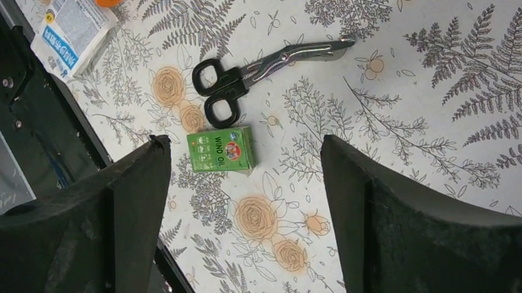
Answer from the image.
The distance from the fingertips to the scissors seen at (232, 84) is 170 mm.
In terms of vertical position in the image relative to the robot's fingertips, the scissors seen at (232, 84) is further up.
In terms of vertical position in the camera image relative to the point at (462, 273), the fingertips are further up.
